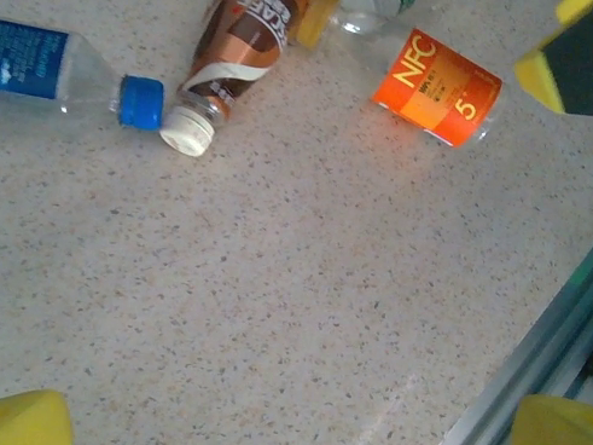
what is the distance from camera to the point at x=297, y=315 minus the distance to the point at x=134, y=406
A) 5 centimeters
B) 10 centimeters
A) 5 centimeters
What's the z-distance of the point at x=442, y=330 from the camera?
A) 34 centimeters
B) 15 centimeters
A) 34 centimeters
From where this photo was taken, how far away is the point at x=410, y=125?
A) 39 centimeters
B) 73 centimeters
A) 39 centimeters
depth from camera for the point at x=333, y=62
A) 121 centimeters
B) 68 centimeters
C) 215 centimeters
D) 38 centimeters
D) 38 centimeters
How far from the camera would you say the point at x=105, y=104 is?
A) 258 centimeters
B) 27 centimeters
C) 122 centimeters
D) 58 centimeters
B) 27 centimeters
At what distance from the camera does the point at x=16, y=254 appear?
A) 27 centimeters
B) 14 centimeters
A) 27 centimeters
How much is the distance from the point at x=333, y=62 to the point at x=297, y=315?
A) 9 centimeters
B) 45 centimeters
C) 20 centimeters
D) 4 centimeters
C) 20 centimeters
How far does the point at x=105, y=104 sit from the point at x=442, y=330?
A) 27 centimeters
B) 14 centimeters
A) 27 centimeters
